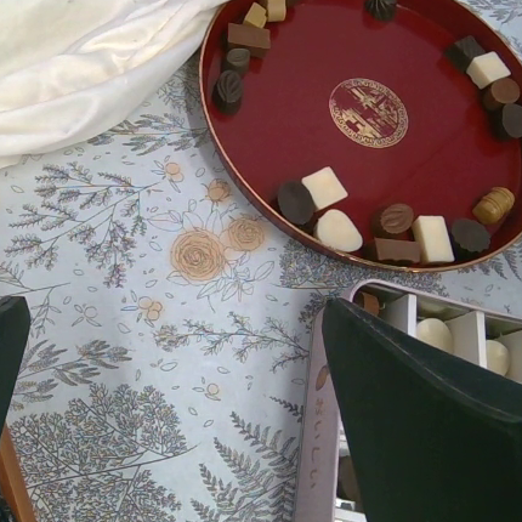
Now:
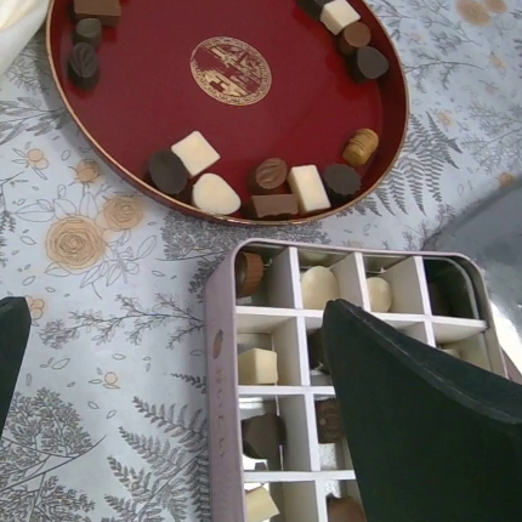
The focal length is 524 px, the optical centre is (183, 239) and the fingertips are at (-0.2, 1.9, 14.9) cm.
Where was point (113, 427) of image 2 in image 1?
[208, 436]
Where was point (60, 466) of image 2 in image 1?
[154, 462]
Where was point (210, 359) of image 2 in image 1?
[311, 390]
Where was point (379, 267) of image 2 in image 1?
[497, 331]
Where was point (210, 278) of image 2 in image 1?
[321, 311]
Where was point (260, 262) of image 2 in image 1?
[376, 305]
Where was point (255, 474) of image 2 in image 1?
[342, 512]
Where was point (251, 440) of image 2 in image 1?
[342, 478]
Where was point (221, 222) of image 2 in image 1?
[340, 259]
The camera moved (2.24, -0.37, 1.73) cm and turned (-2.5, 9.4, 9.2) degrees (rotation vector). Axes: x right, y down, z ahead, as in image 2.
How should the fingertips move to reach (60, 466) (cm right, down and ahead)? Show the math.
Match in image 1: (154, 462)
Lens distortion: small
Without the rotation = (154, 462) rotated by (2.5, -9.4, -9.2) degrees = (103, 448)
Shift in x = 103 - 60 = 43 px
Pixels from centre = 103 - 183 = -80 px
Depth = (focal length * move right - pixels from centre * move ahead) / shift = (524 * 2.24 - (-80) * 1.73) / 43 = (1173.76 - (-138.4)) / 43 = 1312.16 / 43 = 30.5 cm
Right of the camera: about -7.3 cm
Down from the camera: about 13.3 cm
Offset = (right, down, depth) - fingertips = (-7.3, 13.3, 30.5) - (-0.2, 1.9, 14.9) = (-7.1, 11.4, 15.6) cm
Between the fingers? no
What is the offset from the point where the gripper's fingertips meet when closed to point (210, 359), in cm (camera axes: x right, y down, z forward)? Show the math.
Match in image 1: (311, 390)
Lens distortion: small
Without the rotation = (311, 390) rotated by (2.5, -9.4, -9.2) degrees = (242, 347)
Shift in x = 242 - 210 = 32 px
Pixels from centre = 242 - 183 = 59 px
Depth = (focal length * move right - pixels from centre * move ahead) / shift = (524 * 2.24 - 59 * 1.73) / 32 = (1173.76 - 102.07) / 32 = 1071.69 / 32 = 33.5 cm
Right of the camera = (x - centre x) * depth / focal length = (210 - 183) * 33.5 / 524 = 1.7 cm
Down from the camera = (y - centre y) * depth / focal length = (359 - 239) * 33.5 / 524 = 7.7 cm
Offset = (right, down, depth) - fingertips = (1.7, 7.7, 33.5) - (-0.2, 1.9, 14.9) = (1.9, 5.8, 18.6) cm
Between the fingers? no
